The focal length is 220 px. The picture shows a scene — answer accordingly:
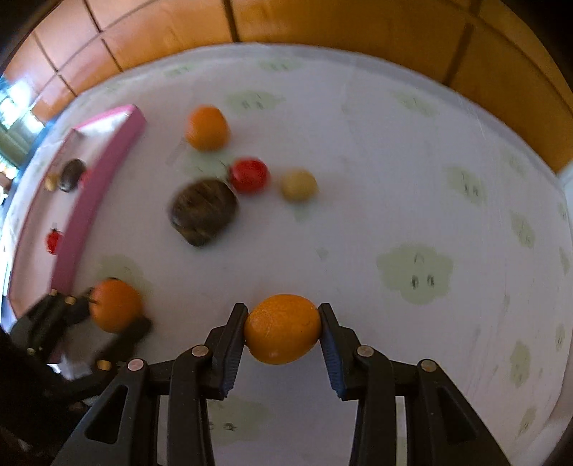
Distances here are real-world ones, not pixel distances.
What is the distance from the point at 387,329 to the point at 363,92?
245mm

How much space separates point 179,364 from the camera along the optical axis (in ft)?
0.21

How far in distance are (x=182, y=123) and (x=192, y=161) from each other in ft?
0.22

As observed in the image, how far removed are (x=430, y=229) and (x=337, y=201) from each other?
0.259ft

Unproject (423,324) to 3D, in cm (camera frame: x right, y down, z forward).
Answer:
(9.9, 5.2, 12.5)

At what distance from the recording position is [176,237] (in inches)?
6.02

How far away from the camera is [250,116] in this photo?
0.19 metres

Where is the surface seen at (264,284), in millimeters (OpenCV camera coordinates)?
(-11, 22, 140)

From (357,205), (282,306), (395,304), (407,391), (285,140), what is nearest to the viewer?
(407,391)

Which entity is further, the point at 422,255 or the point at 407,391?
the point at 422,255

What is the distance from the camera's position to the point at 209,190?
0.14m

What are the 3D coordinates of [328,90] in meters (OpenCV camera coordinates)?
(0.052, -0.178, 0.196)

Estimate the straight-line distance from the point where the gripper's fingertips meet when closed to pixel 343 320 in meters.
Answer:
0.04

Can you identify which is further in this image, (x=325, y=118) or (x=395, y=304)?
(x=325, y=118)

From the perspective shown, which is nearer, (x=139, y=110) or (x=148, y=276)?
(x=148, y=276)

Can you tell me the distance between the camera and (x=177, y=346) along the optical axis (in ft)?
0.42

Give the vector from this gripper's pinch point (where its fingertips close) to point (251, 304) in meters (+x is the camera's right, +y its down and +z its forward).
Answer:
(-0.021, -0.001, 0.007)

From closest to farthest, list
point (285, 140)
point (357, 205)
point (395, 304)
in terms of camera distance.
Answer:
1. point (395, 304)
2. point (357, 205)
3. point (285, 140)

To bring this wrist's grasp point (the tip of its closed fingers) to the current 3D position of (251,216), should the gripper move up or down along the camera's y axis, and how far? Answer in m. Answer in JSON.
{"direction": "up", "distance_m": 0.060}

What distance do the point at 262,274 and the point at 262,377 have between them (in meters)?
0.07

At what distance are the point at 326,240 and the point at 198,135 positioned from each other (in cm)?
13.0

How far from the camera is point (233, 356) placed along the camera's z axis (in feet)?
0.27

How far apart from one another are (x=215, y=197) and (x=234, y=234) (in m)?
0.03

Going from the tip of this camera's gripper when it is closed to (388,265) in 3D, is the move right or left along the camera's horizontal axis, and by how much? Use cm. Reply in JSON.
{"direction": "right", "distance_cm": 7.2}

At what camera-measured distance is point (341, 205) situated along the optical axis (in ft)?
0.51

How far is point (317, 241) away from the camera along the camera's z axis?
147 mm

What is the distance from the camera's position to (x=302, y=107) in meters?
0.19
